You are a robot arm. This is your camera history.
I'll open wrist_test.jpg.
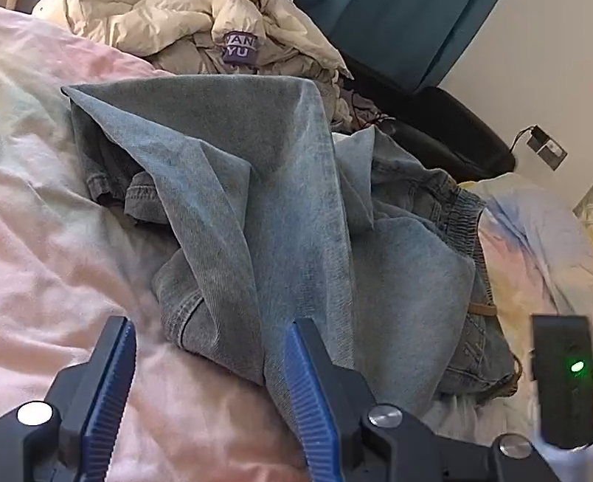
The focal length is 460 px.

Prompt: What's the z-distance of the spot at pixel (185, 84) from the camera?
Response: Roughly 38.7 cm

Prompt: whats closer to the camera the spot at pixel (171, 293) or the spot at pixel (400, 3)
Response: The spot at pixel (171, 293)

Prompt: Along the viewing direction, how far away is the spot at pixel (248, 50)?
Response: Roughly 99.7 cm

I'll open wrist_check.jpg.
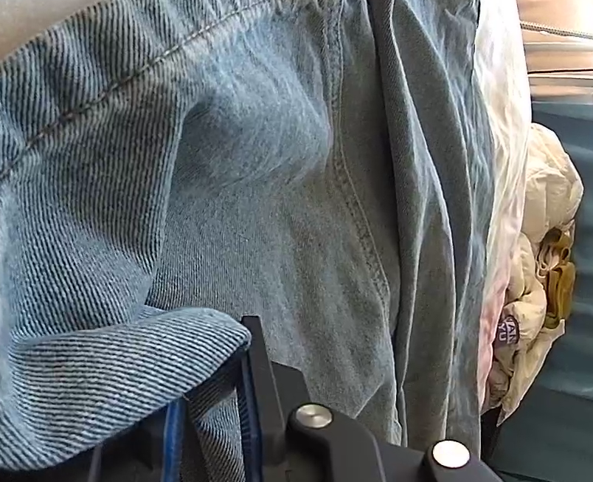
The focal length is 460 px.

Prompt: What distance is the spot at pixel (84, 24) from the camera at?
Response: Roughly 7.3 cm

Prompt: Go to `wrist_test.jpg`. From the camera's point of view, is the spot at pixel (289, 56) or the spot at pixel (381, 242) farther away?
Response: The spot at pixel (289, 56)

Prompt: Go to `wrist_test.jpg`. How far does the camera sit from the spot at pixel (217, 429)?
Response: Roughly 24.6 cm

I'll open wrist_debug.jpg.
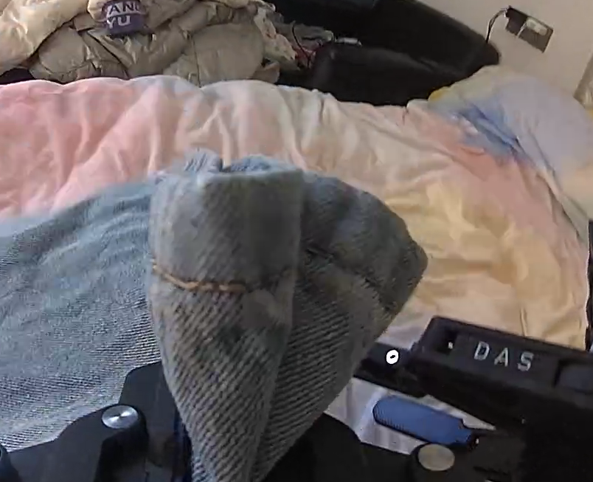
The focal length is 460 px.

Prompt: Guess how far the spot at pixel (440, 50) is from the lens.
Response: Roughly 140.2 cm

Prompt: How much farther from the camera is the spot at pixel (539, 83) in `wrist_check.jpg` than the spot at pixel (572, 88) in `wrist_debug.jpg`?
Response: 18.0 cm

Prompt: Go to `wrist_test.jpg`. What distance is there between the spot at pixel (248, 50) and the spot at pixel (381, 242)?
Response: Roughly 75.8 cm

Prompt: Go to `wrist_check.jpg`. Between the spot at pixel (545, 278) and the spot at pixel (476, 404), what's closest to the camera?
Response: The spot at pixel (476, 404)

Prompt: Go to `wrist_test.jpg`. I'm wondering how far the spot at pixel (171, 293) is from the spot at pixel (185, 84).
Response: Roughly 20.0 cm

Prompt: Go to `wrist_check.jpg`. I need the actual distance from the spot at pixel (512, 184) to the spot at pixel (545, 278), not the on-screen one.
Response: Roughly 87.8 cm

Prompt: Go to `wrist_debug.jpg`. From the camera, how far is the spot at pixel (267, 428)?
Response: Roughly 7.4 cm

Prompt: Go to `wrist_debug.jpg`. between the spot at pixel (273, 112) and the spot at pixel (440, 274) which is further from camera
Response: The spot at pixel (273, 112)

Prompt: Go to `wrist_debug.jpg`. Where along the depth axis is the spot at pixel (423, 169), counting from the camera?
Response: Roughly 58.3 cm

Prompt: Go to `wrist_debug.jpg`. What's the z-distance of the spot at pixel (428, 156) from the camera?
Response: Roughly 60.8 cm

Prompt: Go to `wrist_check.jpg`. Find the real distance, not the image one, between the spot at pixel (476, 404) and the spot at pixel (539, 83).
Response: Roughly 122.7 cm

